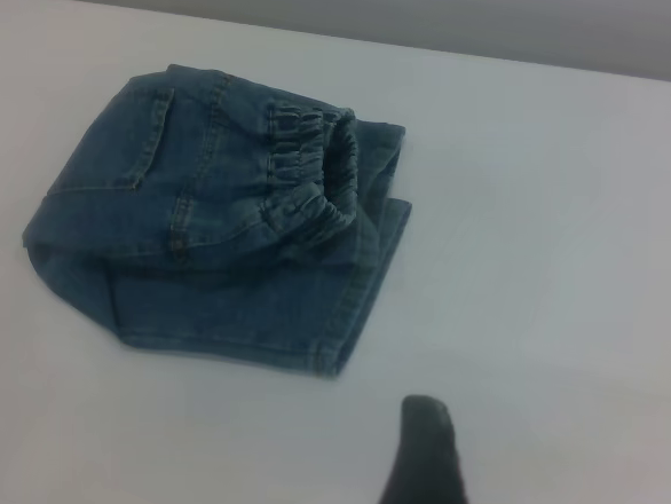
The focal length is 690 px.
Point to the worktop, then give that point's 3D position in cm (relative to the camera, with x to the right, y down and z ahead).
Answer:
(569, 239), at (19.5, -1.0, 58.5)

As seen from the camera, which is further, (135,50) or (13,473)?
(135,50)

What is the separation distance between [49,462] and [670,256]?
1.614 feet

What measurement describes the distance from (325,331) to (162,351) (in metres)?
0.120

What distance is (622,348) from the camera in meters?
0.517

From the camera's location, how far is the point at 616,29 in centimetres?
76.5

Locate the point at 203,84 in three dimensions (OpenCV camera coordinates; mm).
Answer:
(-115, -146, 607)

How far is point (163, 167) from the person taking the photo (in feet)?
1.863

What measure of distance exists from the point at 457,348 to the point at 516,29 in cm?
44.0

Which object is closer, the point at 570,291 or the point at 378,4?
the point at 570,291

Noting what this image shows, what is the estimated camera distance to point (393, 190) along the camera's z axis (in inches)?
24.46

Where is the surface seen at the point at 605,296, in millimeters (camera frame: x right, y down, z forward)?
(210, 35, 548)

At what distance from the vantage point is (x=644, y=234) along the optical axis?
59.0 centimetres

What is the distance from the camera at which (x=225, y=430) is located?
1.536 ft

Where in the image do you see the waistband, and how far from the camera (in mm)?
[312, 170], 546 mm

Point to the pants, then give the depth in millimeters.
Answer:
(203, 239), 521 millimeters

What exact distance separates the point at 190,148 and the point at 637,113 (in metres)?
0.434

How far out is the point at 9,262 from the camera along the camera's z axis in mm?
560

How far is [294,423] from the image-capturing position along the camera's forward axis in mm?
472
